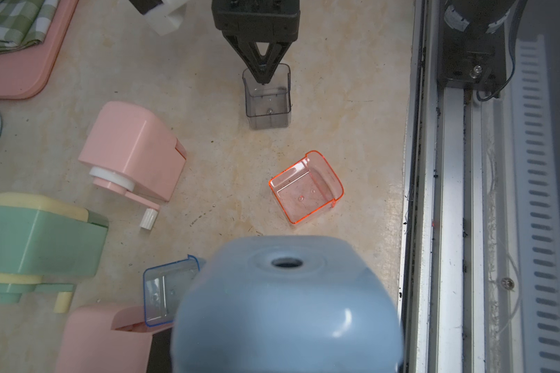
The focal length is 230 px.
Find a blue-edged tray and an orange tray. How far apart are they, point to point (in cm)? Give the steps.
Blue-edged tray: pixel (165, 292), depth ≈ 23.0 cm
Orange tray: pixel (305, 185), depth ≈ 25.2 cm
Difference in the image plane ≈ 17.3 cm
Depth difference = 25.2 − 23.0 = 2.2 cm
Straight-line distance = √(difference in the image plane² + depth difference²) = √(17.3² + 2.2²) = 17.4 cm
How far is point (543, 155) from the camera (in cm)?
24.5
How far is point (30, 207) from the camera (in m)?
0.187
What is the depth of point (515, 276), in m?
0.215
